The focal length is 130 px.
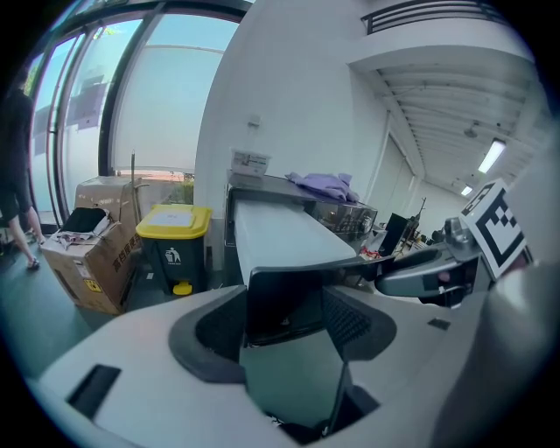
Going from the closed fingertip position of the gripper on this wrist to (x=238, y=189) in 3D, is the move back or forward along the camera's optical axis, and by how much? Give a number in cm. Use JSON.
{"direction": "forward", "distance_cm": 14.5}

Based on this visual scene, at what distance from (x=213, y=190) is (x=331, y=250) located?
992mm

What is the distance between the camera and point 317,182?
1.509 feet

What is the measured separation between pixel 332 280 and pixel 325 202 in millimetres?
271

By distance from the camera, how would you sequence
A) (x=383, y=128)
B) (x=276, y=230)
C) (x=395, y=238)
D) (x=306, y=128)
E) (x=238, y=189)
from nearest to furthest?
1. (x=276, y=230)
2. (x=238, y=189)
3. (x=306, y=128)
4. (x=383, y=128)
5. (x=395, y=238)

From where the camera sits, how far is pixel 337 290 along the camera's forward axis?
7.7cm

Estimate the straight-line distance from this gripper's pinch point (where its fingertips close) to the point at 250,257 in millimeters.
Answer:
43

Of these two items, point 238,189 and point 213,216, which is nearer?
point 238,189

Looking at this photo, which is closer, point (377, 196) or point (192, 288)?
point (192, 288)

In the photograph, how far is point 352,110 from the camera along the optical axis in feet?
3.754

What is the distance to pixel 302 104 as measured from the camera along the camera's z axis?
0.913m

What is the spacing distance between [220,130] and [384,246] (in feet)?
10.909

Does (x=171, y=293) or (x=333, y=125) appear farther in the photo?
(x=333, y=125)

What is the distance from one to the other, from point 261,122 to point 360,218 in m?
0.972

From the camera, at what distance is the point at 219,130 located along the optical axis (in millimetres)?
757

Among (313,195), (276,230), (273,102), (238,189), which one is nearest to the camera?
(276,230)

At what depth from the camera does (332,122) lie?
3.653 feet

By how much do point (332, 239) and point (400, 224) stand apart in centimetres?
327.1

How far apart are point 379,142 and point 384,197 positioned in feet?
5.117

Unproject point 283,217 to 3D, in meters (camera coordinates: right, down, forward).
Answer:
(0.002, -0.007, 0.188)

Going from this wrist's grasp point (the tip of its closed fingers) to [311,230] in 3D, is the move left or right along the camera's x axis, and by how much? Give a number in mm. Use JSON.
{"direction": "right", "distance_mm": 33}

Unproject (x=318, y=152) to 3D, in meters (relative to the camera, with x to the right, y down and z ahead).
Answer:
(0.355, -0.693, 1.195)

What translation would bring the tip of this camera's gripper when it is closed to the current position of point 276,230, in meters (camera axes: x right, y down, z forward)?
(-0.014, -0.044, 0.043)

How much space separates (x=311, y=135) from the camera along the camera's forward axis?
1.086 metres

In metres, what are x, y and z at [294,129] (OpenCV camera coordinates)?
(0.104, -0.797, 0.995)

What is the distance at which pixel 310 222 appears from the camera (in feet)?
0.665

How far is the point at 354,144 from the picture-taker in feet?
4.518
